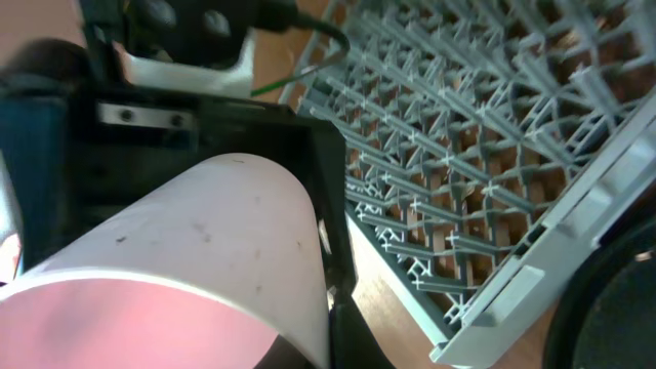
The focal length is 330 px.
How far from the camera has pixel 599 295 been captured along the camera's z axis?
0.273 m

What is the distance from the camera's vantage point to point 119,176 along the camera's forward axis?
5.42 inches

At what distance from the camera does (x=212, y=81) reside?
0.140 m

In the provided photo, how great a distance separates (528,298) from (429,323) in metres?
0.112

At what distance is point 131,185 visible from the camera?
140 millimetres

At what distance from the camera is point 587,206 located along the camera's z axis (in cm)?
24.4

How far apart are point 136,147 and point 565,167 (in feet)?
1.131

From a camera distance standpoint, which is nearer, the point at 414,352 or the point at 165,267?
the point at 165,267

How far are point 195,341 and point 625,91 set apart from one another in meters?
0.380

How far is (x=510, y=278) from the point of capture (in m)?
0.247

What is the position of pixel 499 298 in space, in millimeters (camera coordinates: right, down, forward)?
(144, 95, 273)

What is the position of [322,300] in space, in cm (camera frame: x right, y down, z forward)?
(-0.1, 3.0, 8.5)

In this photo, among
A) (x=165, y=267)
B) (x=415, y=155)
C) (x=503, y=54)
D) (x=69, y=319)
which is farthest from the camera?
(x=415, y=155)

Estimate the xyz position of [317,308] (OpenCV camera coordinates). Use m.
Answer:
(-0.002, 0.029, 0.079)

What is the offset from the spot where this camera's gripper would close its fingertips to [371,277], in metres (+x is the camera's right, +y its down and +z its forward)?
(0.066, 0.098, 0.376)

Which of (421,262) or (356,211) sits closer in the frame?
(421,262)

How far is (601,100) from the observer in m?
0.274

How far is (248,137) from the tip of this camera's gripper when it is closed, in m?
0.085

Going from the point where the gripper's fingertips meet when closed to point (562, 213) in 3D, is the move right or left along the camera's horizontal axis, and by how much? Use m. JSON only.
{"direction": "right", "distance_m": 0.162}

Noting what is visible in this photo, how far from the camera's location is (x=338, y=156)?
15.7cm

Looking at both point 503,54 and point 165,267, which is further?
point 503,54

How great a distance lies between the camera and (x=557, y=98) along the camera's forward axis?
1.072 feet

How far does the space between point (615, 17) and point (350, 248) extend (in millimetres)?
365

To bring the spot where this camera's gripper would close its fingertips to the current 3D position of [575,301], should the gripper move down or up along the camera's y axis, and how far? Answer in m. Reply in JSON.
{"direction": "down", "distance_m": 0.065}

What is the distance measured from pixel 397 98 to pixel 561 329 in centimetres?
34.0

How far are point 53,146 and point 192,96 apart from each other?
5.3cm

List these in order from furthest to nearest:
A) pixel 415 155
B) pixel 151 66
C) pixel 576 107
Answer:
pixel 415 155, pixel 576 107, pixel 151 66
